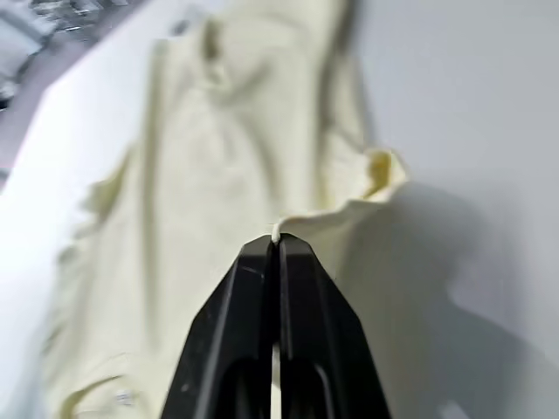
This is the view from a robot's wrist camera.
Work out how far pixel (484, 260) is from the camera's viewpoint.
4.4 inches
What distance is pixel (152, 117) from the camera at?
12.4 inches
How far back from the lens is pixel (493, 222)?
4.5 inches
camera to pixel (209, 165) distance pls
9.3 inches
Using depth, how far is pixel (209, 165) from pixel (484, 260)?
8.1 inches
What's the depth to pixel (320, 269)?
2.8 inches
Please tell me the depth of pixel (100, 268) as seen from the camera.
11.2 inches
